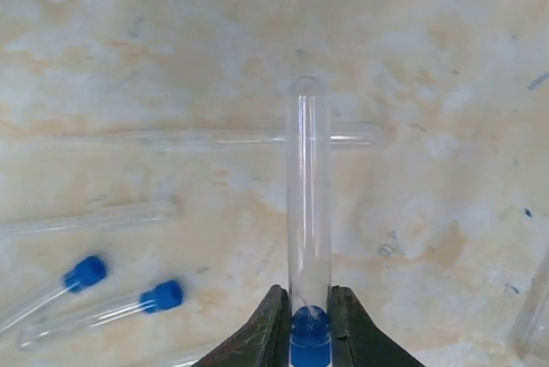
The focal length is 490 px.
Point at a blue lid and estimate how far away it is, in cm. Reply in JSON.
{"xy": [160, 298], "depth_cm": 22.2}
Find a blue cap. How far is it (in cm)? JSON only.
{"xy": [309, 320], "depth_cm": 14.1}
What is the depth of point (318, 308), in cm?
14.1
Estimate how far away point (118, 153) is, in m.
0.230
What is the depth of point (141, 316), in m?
0.234
